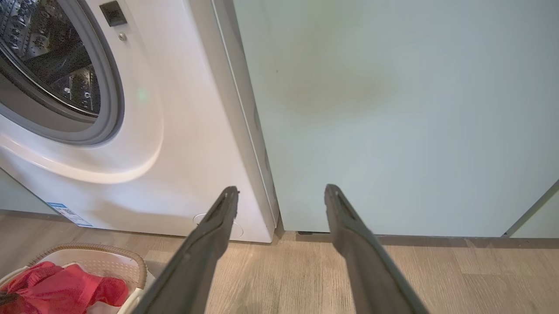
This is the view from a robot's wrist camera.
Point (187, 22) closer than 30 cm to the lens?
Yes
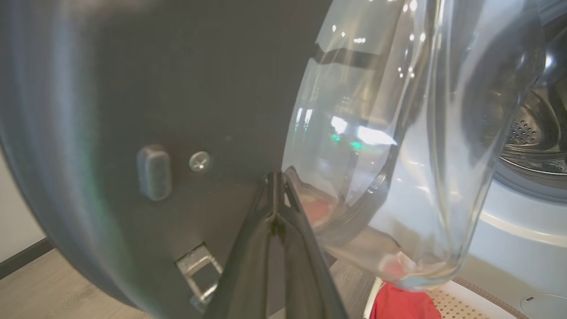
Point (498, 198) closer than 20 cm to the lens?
No
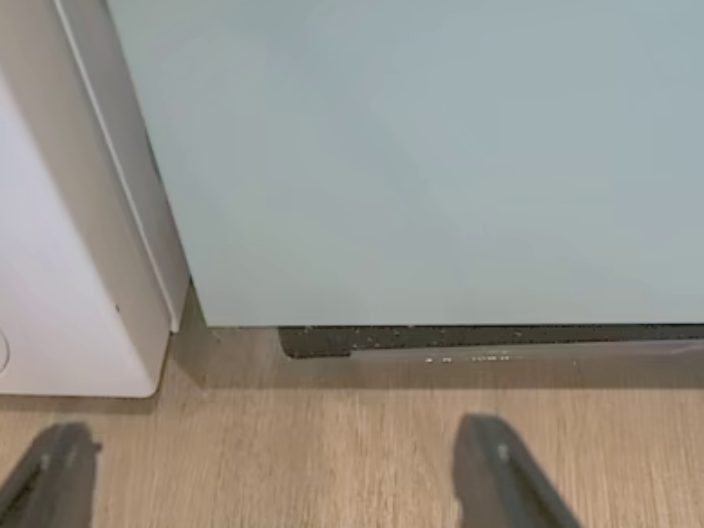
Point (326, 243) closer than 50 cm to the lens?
Yes
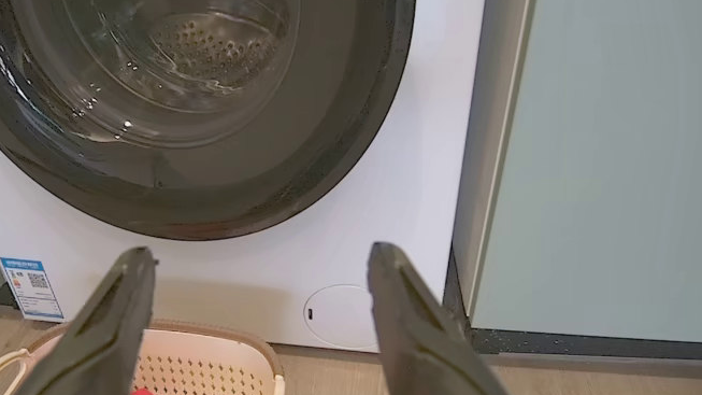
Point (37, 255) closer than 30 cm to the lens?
No
